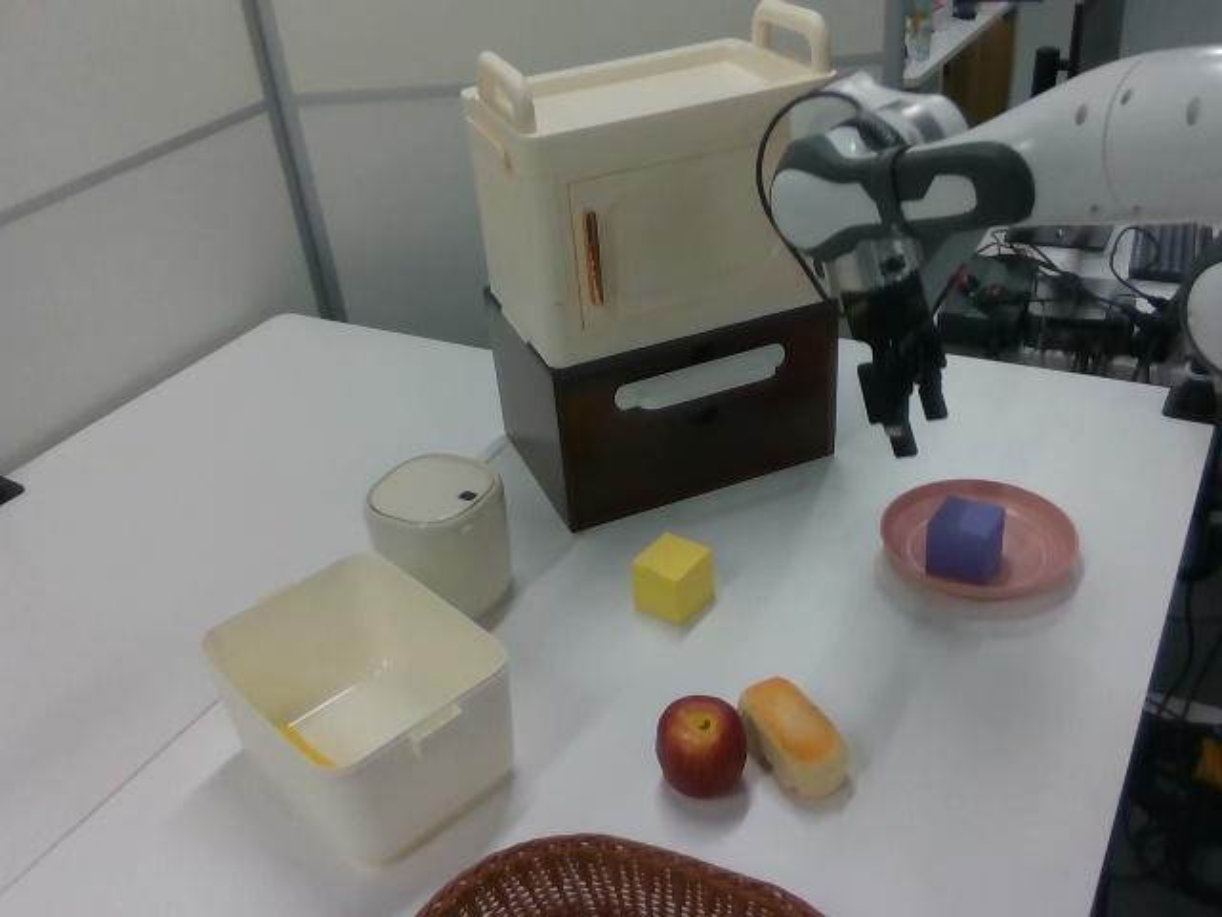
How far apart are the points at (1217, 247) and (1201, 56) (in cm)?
13.9
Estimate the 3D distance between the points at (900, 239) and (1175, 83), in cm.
36.5
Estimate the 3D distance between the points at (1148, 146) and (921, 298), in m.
0.38
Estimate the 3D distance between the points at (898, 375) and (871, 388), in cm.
4.0
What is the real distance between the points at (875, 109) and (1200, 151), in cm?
34.5
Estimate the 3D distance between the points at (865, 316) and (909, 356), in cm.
5.9
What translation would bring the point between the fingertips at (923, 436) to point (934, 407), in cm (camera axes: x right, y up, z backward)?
1.9, 2.9, -2.8
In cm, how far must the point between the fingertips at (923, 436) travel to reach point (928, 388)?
5.5
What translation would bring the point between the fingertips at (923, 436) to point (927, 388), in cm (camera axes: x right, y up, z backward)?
1.0, 4.9, -2.4
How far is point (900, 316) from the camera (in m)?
1.08
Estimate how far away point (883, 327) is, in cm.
108.4
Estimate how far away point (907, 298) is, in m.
1.08
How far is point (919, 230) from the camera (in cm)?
86.3
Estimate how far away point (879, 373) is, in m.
1.07
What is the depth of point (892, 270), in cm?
106.0
